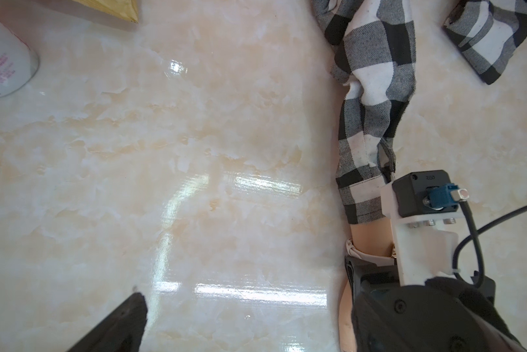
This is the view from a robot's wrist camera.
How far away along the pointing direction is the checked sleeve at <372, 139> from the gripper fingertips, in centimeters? 15.7 cm
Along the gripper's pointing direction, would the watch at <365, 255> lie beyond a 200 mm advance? no
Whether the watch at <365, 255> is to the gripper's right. yes
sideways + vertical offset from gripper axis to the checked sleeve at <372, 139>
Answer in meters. right by 0.123 m, up by 0.020 m
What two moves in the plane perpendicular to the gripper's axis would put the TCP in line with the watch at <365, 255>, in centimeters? right by 12.0 cm, down by 8.4 cm
